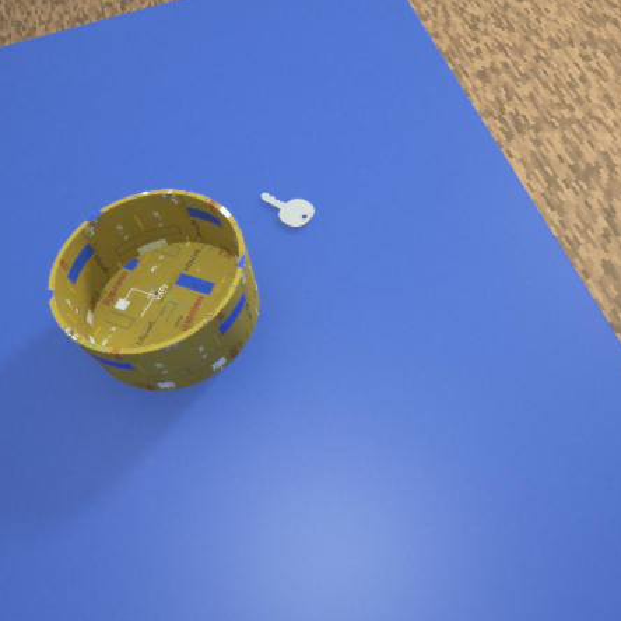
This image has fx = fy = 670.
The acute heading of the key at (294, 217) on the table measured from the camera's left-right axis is 38 degrees.
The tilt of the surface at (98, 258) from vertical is 3 degrees.
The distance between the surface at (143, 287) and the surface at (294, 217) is 11.1 cm.
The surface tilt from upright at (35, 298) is 90 degrees.
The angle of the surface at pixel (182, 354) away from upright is 2 degrees.
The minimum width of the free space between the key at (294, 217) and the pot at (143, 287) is 4.0 cm.
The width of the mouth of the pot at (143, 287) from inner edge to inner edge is 10.8 cm.
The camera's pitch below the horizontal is 58 degrees.
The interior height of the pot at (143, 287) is 4.8 cm.
